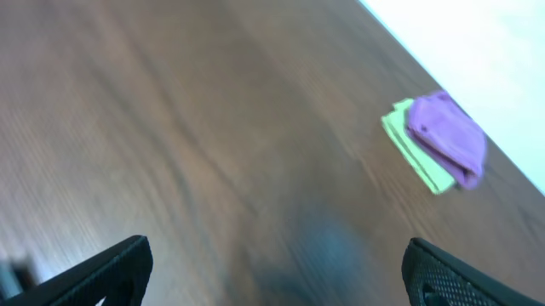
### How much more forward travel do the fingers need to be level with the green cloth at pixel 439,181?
~30.3 cm

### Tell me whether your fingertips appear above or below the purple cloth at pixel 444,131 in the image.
below

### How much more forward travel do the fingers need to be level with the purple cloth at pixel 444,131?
~32.1 cm

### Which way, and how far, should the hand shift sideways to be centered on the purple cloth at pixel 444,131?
25.8 cm right

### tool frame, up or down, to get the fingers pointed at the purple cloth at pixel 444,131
down

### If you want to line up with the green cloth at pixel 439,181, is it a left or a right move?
right

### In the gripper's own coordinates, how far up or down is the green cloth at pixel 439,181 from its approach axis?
16.0 cm down

